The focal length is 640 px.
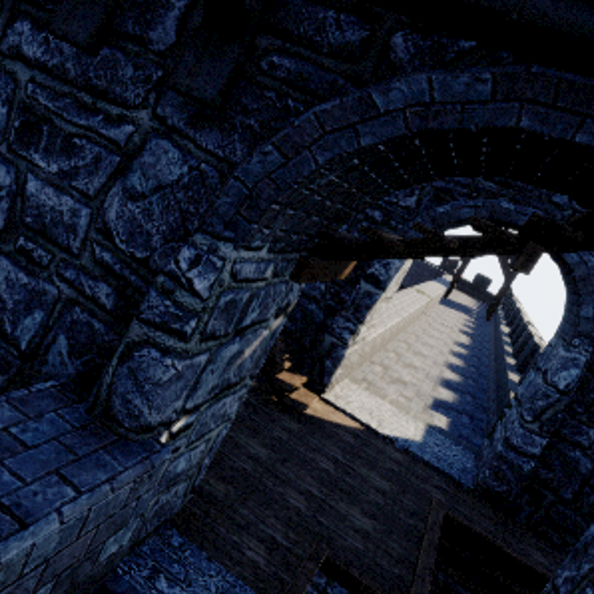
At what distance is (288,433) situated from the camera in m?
9.54

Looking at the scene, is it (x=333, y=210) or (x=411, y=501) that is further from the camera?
(x=411, y=501)

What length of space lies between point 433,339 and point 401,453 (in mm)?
14526

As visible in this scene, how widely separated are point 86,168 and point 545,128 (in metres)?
2.68

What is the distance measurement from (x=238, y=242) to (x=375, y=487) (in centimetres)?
647

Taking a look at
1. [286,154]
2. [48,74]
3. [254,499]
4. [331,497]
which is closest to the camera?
[286,154]

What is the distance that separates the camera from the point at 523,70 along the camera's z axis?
335 cm

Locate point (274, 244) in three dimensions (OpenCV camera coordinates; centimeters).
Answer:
(-18, -36, 439)

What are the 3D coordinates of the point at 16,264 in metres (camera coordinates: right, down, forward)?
(-2.03, -0.24, 4.31)

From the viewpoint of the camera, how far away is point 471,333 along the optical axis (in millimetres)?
33047

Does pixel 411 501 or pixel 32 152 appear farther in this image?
pixel 411 501

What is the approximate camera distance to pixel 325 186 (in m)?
4.10

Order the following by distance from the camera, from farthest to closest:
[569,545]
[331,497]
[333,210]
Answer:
[569,545] → [331,497] → [333,210]

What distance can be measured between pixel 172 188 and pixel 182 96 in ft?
1.87

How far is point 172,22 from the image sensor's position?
389 cm

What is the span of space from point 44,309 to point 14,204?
2.63 ft

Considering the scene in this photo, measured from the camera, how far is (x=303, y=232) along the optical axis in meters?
4.81

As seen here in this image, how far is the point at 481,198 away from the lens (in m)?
11.2

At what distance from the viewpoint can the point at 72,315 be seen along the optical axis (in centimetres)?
420

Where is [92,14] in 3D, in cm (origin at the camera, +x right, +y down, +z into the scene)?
(-131, -181, 388)

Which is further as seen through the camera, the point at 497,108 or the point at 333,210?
the point at 333,210

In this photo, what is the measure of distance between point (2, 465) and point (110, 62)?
8.59ft

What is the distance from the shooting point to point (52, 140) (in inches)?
164
